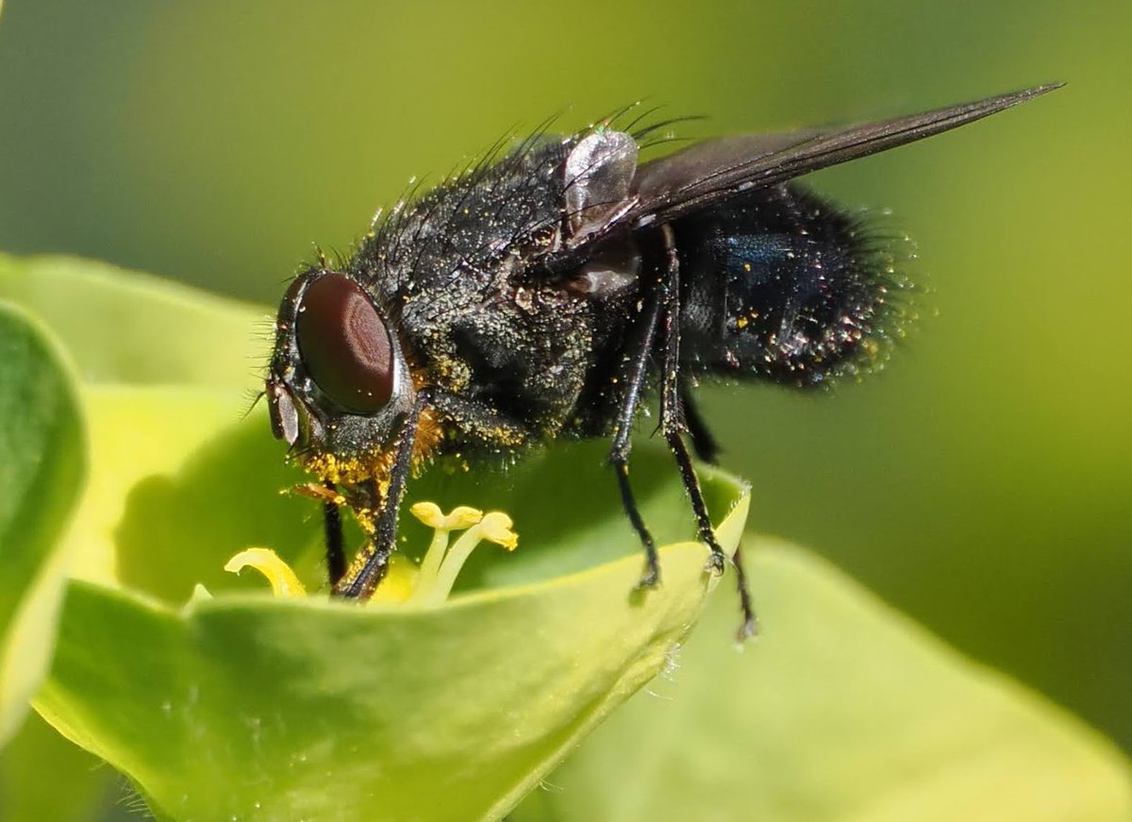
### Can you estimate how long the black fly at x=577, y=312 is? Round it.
The longest visible dimension of the black fly at x=577, y=312 is 1 centimetre.

